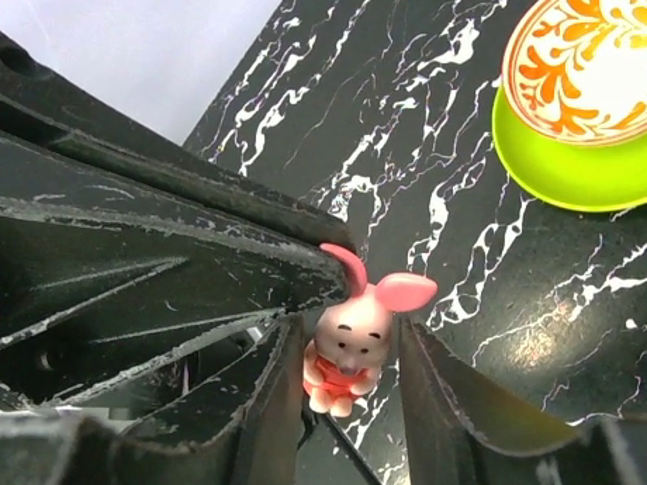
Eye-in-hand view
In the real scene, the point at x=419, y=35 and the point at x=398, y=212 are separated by 160mm, point to point.
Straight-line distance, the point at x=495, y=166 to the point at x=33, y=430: 397mm.
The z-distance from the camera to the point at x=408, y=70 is 471mm.
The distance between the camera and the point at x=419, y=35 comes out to 473mm.
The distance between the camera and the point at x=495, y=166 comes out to 399mm.
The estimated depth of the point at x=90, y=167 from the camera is 108mm.
